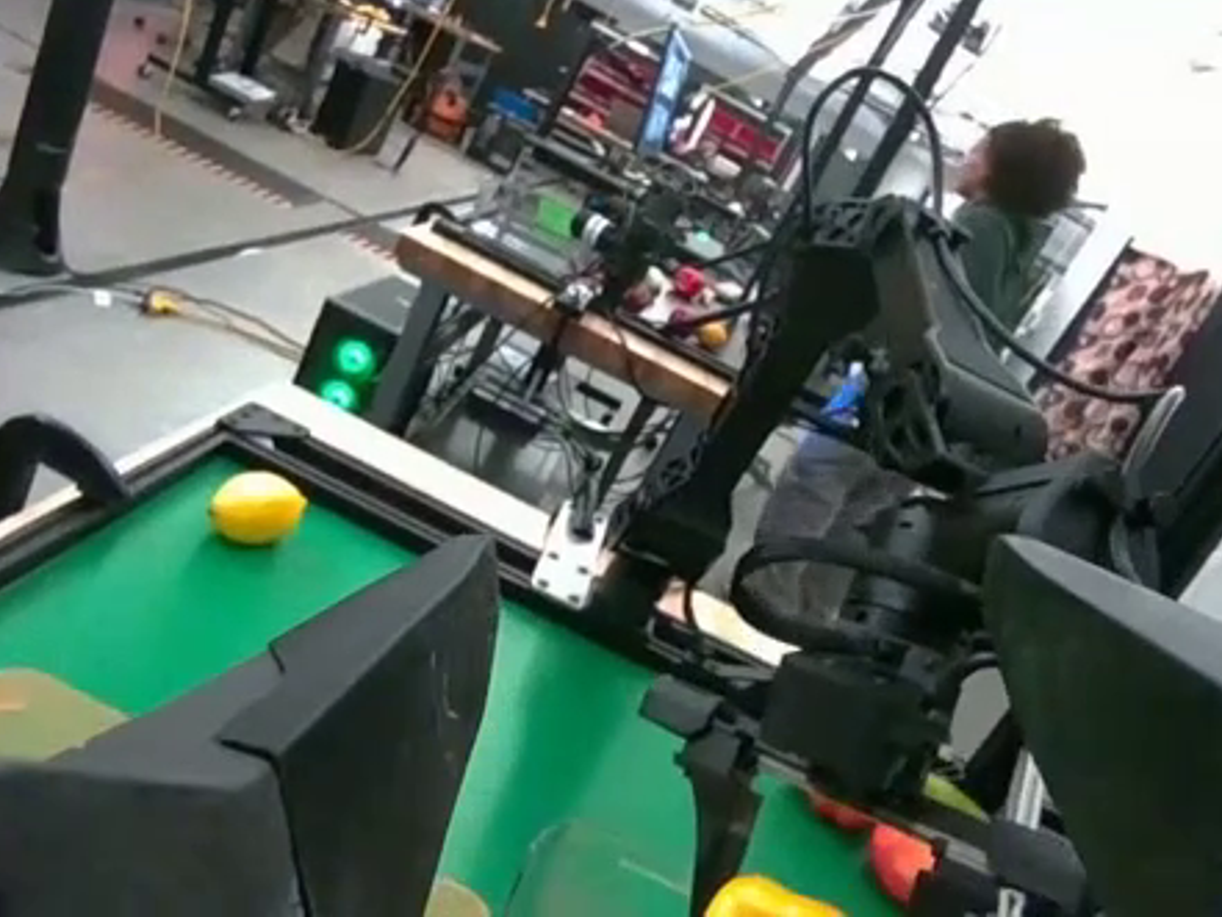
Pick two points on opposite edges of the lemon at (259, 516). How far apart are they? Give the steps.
Real size: about 5.3 cm
Edge pixels: (259, 472), (259, 544)
Size in pixels = 544 - 472 = 72 px
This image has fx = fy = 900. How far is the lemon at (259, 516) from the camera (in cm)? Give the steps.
Depth = focal length * real size / size in pixels = 900 * 5.3 / 72 = 66.2 cm
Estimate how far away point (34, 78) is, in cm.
258.7
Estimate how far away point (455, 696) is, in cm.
9.1
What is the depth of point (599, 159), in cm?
323.5
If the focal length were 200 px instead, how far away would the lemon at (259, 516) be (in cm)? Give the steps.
Depth = focal length * real size / size in pixels = 200 * 5.3 / 72 = 14.7 cm
